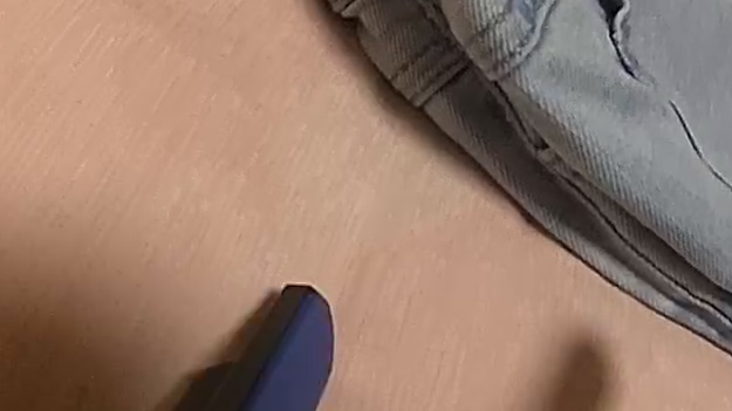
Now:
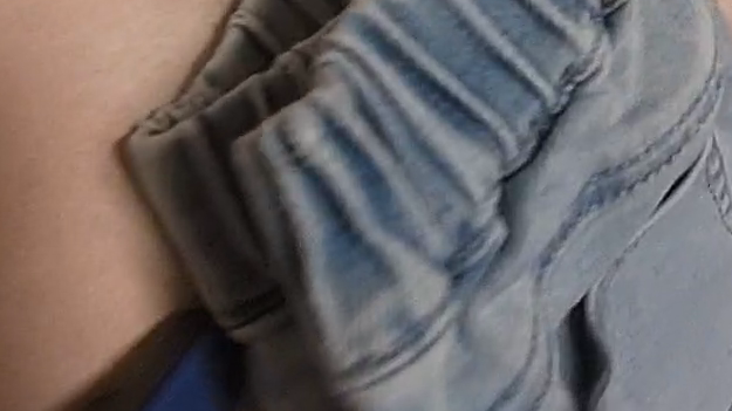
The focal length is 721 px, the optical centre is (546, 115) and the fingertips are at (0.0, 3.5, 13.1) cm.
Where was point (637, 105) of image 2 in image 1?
out of view
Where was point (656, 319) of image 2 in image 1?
[690, 46]
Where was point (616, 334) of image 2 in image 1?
[647, 29]
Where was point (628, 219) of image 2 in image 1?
out of view
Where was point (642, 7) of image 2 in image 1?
out of view
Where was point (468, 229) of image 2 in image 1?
out of view
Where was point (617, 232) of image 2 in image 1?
out of view
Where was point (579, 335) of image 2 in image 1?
out of view
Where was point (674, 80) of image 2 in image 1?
out of view
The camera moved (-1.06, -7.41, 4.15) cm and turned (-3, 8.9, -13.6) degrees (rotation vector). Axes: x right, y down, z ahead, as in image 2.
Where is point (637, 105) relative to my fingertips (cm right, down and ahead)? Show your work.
Match in image 1: out of view, so can't triangulate
Estimated depth ≈ 11.5 cm
Right of the camera = (x - centre x) · depth / focal length = (637 - 546) · 11.5 / 721 = 1.5 cm
Down from the camera = (y - centre y) · depth / focal length = (105 - 115) · 11.5 / 721 = -0.2 cm
Offset = (right, down, depth) - fingertips = (1.5, -0.2, 11.5) - (0.0, 3.5, 13.1) = (1.5, -3.7, -1.6) cm
Between the fingers? no
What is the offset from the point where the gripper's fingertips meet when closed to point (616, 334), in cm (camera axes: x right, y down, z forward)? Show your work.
Match in image 1: (647, 29)
Lens distortion: small
With the camera's turn undone = (647, 29) rotated by (3, -8.9, 13.6) degrees = (557, 5)
Disparity in y = 5 - 334 = -329 px
Pixels from centre = 5 - 115 = -110 px
Depth = (focal length · move down - pixels from centre · move ahead) / disparity = (721 · (-7.41) - (-110) · 4.15) / (-329) = (-5342.61 - (-456.5)) / (-329) = -4886.11 / (-329) = 14.9 cm
Right of the camera ≈ 1.5 cm
Down from the camera ≈ 4.7 cm
Offset = (right, down, depth) - fingertips = (1.5, 4.7, 14.9) - (0.0, 3.5, 13.1) = (1.5, 1.2, 1.8) cm
Between the fingers? maybe
